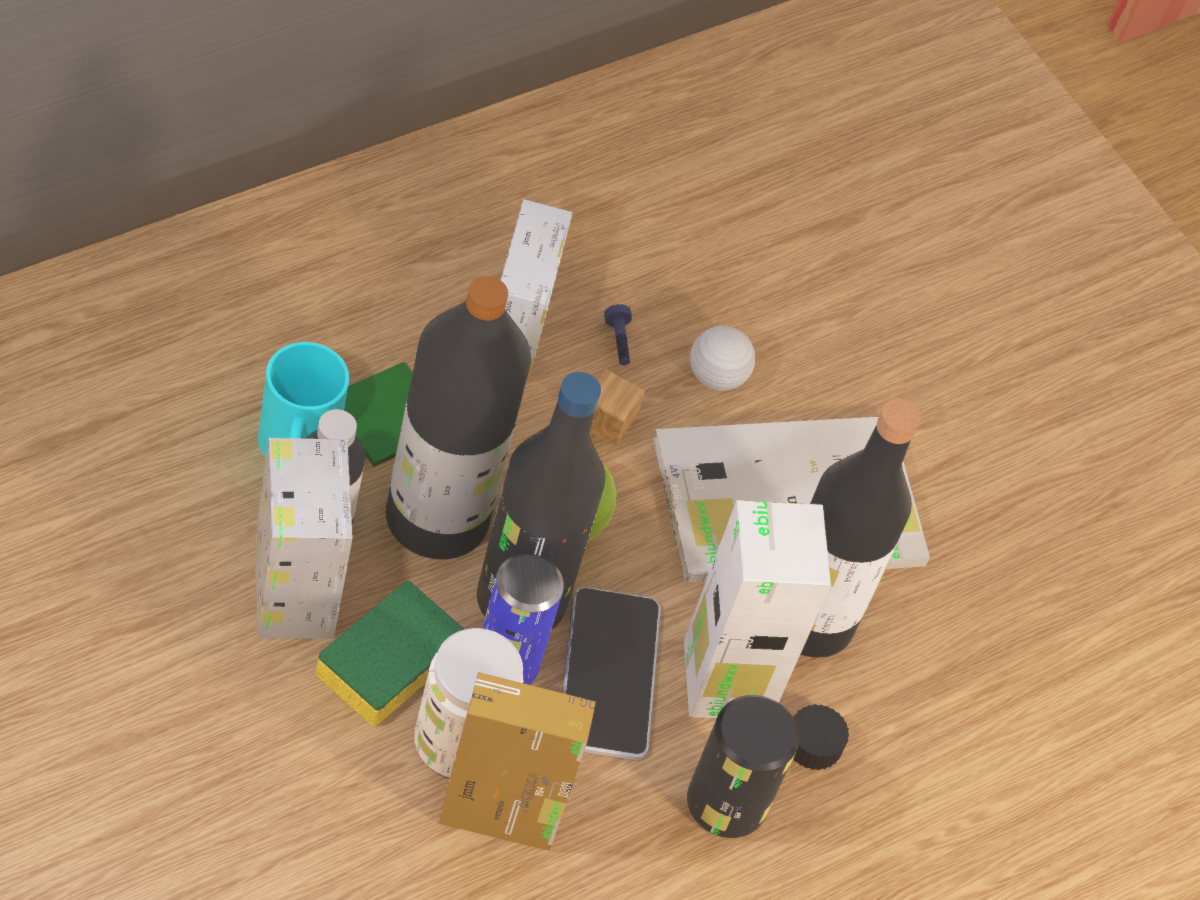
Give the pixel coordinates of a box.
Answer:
[534, 266]

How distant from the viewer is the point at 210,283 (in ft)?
8.444

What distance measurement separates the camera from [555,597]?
7.535ft

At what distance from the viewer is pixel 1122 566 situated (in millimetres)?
2568

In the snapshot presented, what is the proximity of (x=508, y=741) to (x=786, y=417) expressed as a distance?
523 millimetres

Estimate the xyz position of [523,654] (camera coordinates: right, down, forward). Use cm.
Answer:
(-6.0, 16.1, 234.3)

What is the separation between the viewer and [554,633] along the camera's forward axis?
2.434 m

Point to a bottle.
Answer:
(458, 424)

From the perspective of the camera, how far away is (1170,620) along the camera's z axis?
8.349ft

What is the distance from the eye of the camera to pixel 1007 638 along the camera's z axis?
250.6cm

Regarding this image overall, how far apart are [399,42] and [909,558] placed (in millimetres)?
660

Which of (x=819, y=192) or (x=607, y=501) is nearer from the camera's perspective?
(x=607, y=501)

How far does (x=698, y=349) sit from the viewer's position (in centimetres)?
256.9

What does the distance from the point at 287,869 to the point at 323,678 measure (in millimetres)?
167

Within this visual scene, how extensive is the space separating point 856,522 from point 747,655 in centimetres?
13.7

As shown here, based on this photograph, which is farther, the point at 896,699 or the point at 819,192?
the point at 819,192

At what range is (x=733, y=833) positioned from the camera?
92.30 inches

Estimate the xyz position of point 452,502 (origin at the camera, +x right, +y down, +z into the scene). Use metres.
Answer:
(-0.118, 0.042, 2.384)

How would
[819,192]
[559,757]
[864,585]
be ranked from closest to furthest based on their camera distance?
[559,757]
[864,585]
[819,192]
